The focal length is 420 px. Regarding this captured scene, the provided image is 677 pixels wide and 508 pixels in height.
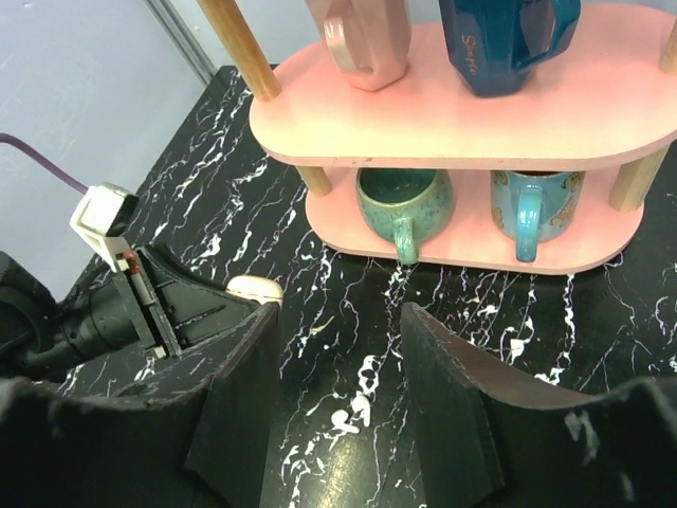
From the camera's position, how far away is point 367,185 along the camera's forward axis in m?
0.462

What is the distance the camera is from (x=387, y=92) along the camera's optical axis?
0.385 m

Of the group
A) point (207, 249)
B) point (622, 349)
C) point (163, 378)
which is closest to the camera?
point (163, 378)

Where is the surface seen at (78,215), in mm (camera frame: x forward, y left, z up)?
(337, 217, 35)

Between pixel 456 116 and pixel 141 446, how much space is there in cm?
34.7

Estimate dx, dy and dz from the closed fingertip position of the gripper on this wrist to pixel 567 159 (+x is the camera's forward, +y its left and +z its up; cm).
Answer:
(14.6, -16.3, 9.1)

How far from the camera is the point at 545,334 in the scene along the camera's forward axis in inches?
16.69

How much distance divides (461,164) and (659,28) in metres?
0.187

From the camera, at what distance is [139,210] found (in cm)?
73.1

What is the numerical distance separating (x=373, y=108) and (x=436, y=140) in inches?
2.96

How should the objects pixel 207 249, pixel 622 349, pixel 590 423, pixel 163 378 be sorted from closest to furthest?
pixel 590 423 < pixel 163 378 < pixel 622 349 < pixel 207 249

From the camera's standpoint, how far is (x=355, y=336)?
19.23 inches

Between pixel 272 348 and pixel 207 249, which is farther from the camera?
pixel 207 249

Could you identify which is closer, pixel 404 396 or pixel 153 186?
pixel 404 396

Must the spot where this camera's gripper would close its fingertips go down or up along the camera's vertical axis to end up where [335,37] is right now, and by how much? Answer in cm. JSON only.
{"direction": "up", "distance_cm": 17.8}

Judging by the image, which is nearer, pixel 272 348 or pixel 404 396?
pixel 272 348

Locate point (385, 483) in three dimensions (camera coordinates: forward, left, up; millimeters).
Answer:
(404, -42, -220)

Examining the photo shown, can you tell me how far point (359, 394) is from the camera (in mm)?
454

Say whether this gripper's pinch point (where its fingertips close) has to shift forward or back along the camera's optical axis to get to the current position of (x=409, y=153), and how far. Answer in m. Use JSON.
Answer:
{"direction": "forward", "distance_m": 0.192}

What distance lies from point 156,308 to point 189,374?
28.9 centimetres

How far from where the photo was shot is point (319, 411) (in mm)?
458

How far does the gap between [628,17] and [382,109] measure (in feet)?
0.699

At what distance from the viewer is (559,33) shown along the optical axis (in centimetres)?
24.7

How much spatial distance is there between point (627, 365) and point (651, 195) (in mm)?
202

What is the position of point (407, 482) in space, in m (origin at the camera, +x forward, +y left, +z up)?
(0.398, -0.063, -0.216)

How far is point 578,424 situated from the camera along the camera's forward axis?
4.2 centimetres

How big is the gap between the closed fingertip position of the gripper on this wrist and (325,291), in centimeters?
38.3
